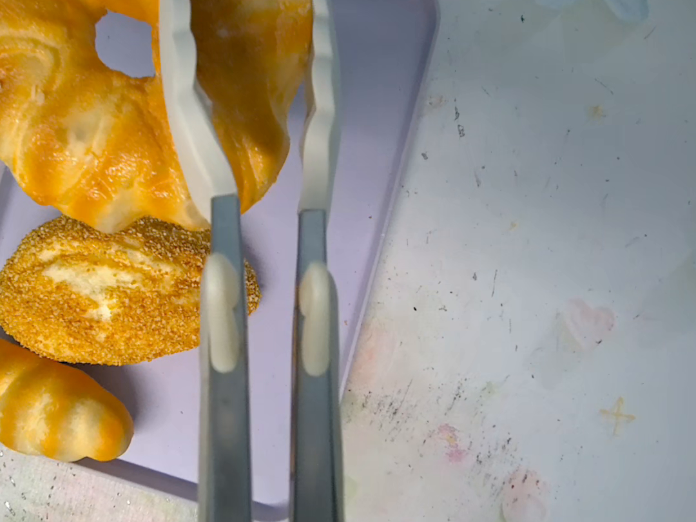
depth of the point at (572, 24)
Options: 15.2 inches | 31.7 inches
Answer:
15.2 inches
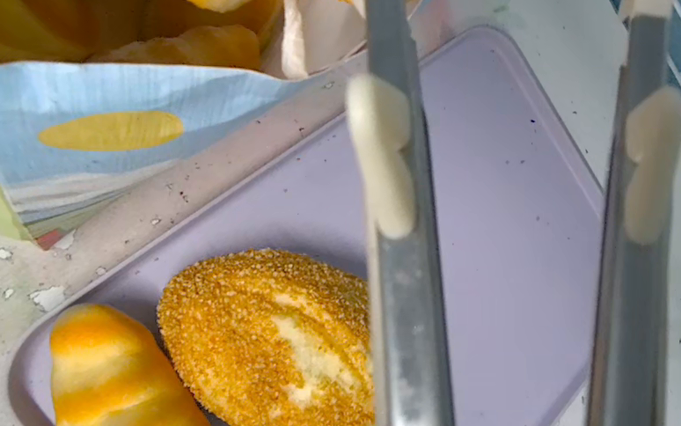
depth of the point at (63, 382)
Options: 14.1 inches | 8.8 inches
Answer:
14.1 inches
